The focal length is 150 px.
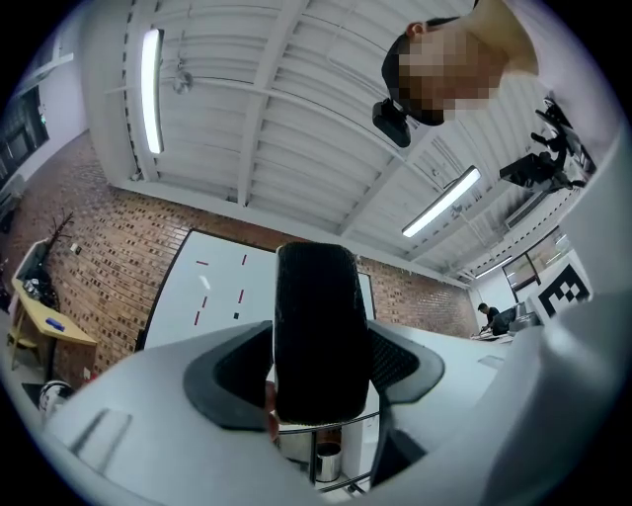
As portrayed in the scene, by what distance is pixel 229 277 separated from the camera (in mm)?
665

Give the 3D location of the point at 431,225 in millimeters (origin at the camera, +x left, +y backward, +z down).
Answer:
(-2075, -2257, -455)

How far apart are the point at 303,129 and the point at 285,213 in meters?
1.217

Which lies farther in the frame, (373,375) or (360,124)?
(360,124)

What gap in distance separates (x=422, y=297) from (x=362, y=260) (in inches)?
56.84

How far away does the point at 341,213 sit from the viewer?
2.216 meters

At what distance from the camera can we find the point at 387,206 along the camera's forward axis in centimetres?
200.8

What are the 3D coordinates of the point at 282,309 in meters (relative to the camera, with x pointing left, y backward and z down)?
(0.019, -0.086, 0.036)

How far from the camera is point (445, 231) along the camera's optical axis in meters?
2.227

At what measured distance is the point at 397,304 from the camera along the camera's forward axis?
200.6 centimetres

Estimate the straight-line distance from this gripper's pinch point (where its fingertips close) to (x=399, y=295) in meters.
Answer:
2.516

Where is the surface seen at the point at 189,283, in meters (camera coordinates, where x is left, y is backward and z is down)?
(0.582, -0.563, 0.148)

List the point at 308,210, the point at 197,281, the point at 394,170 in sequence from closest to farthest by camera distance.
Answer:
the point at 197,281
the point at 394,170
the point at 308,210

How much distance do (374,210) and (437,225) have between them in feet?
4.440

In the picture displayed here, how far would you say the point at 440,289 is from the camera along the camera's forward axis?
284.1cm

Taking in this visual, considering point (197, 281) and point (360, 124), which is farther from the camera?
point (360, 124)

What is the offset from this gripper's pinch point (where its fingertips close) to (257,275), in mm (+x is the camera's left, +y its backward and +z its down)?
(303, -620, 70)

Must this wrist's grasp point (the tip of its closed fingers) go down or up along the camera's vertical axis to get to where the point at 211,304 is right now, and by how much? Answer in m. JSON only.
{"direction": "down", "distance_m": 0.185}

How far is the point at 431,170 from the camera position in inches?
57.76

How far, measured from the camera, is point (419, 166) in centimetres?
146.1

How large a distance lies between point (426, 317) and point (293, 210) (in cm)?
285.6

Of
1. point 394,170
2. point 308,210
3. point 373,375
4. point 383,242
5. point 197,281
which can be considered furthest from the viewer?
point 383,242

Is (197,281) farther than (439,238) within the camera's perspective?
No

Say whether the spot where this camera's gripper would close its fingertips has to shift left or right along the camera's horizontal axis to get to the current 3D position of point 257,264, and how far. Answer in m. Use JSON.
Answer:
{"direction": "left", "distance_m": 0.315}

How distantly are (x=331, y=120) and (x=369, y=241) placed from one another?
6.790 feet

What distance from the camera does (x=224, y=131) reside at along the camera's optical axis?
4.029 feet

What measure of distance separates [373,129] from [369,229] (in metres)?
1.536
